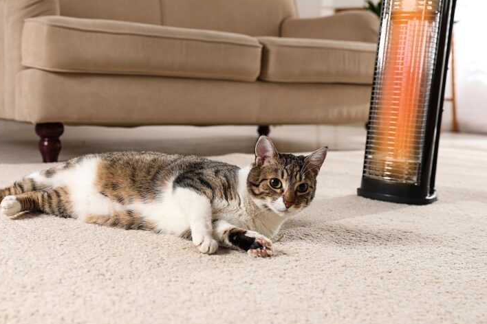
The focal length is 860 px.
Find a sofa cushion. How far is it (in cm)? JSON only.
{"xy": [137, 49], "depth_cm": 205.1}
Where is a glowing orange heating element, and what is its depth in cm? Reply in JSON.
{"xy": [404, 82], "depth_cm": 174.7}
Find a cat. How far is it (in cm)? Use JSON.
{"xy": [170, 193], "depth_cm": 143.8}
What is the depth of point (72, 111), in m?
2.017
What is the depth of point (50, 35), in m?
1.949
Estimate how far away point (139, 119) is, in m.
2.127
